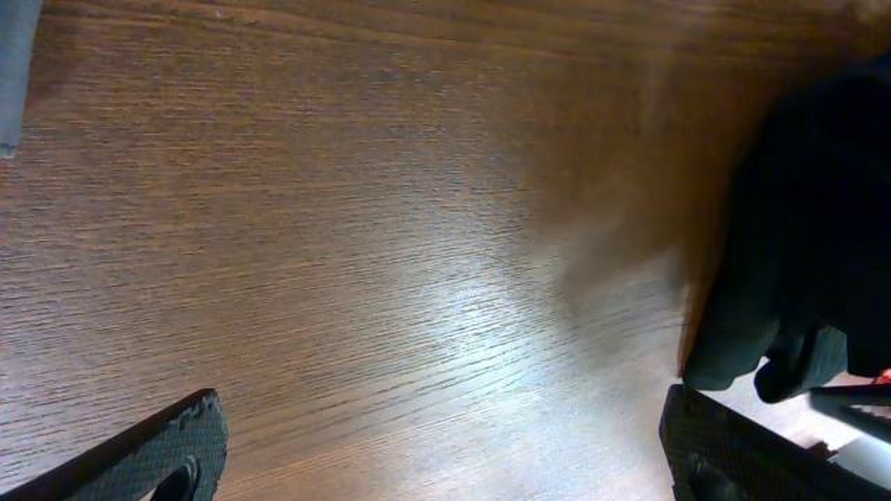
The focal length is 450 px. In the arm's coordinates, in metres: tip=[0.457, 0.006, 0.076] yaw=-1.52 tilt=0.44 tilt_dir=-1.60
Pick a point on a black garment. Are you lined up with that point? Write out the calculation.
Black garment: at (799, 292)
Going straight down, the gripper lands at: (344, 242)
Error right in the image ≈ 0.247 m
Error up in the image ≈ -0.064 m
Image right, in the arm's axes = (cos(yaw), sin(yaw)) = (cos(-1.52), sin(-1.52)) = (0.051, -0.999)
Image up, in the arm's axes = (-sin(yaw), cos(yaw)) = (0.999, 0.051)
Move = error right × image right + error up × image up = 0.247 × (0.051, -0.999) + (-0.064) × (0.999, 0.051) = (-0.051, -0.250) m
Target = tip + move = (0.457, 0.006) + (-0.051, -0.250) = (0.406, -0.244) m
Distance to move = √((-0.051)² + (-0.250)²) = 0.255 m
Lined up (within 0.02 m)? 0.255 ≥ 0.02, so no
